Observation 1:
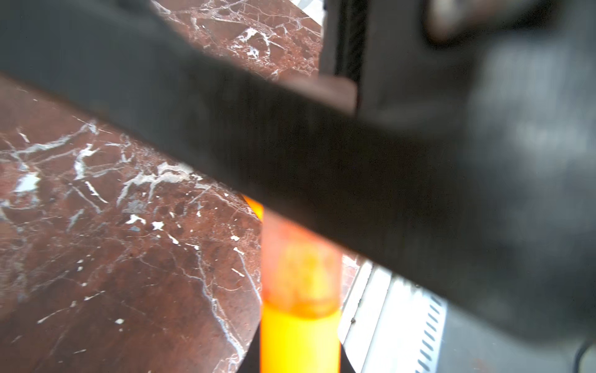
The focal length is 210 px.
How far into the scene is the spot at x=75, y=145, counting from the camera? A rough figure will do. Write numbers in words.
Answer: Two hundred thirty-three millimetres
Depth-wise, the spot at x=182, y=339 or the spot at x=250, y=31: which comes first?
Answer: The spot at x=182, y=339
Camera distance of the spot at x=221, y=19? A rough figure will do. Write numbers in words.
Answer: Three hundred ninety-six millimetres
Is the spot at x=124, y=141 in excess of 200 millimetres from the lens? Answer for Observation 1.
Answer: Yes
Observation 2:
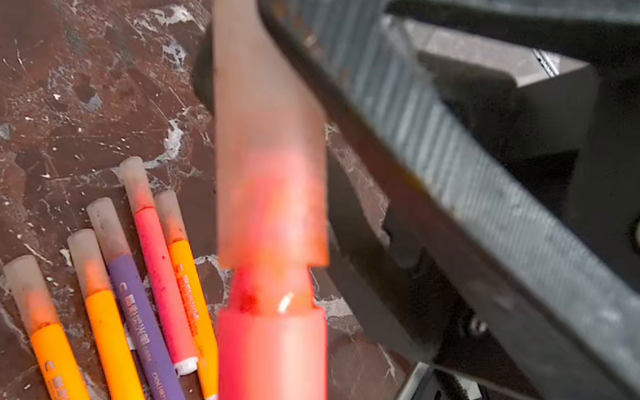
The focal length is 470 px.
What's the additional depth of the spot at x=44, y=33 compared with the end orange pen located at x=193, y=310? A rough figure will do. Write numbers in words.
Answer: Forty-six millimetres
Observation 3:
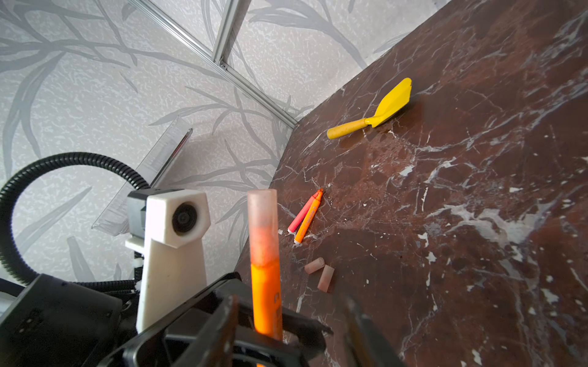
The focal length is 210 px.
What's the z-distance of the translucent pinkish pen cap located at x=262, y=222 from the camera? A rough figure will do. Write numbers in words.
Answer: Ninety-nine millimetres
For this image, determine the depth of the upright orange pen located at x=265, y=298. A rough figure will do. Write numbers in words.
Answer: One hundred four millimetres
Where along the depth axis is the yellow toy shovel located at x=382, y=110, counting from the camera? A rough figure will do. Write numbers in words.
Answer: Four hundred nine millimetres
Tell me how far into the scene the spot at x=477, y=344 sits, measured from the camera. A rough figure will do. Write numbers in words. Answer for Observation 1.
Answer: Two hundred eighty-one millimetres
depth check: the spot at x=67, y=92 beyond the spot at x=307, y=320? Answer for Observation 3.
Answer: Yes
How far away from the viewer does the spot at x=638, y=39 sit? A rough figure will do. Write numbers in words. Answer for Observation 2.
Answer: Seventy-six millimetres
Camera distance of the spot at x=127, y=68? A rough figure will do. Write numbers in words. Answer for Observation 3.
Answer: Six hundred seventy-eight millimetres
